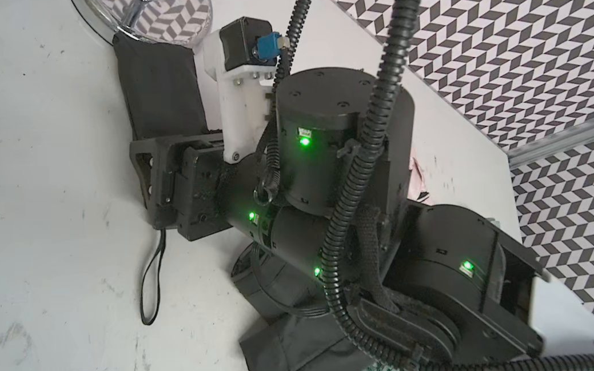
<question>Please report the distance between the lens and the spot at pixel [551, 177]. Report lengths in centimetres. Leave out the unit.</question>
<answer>93.9</answer>
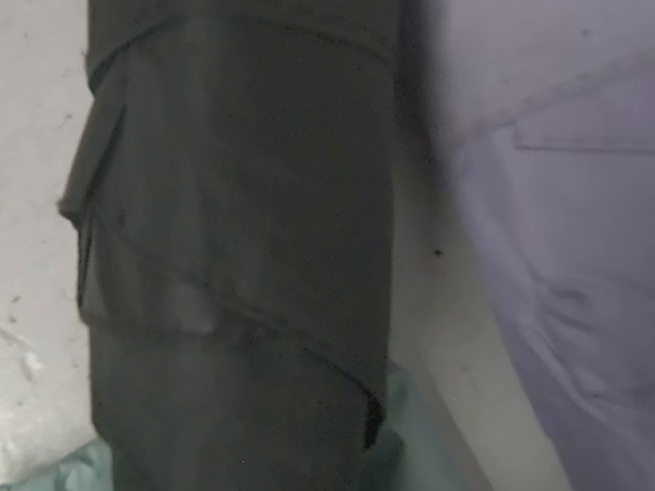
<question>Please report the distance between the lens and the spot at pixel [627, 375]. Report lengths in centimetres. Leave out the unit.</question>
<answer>10.2</answer>
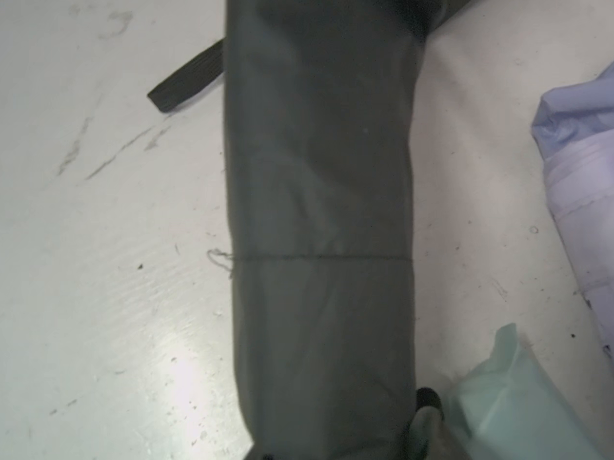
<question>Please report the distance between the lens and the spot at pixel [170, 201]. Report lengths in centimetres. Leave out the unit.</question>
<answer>16.8</answer>
